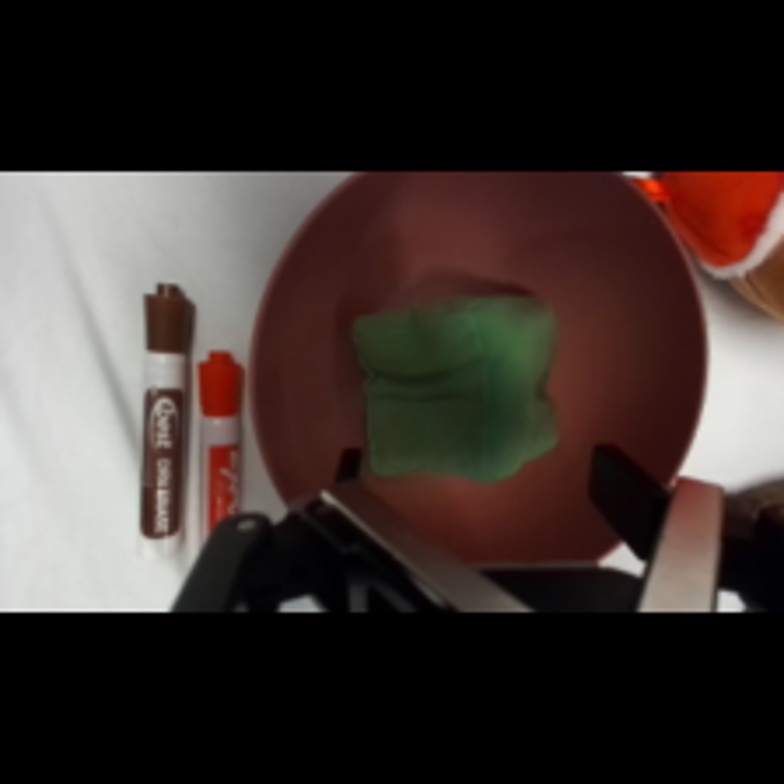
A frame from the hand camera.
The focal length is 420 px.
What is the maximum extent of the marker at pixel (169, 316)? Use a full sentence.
The maximum extent of the marker at pixel (169, 316) is roughly 4.8 inches.
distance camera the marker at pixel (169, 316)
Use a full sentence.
The camera is separated from the marker at pixel (169, 316) by 7.1 inches.
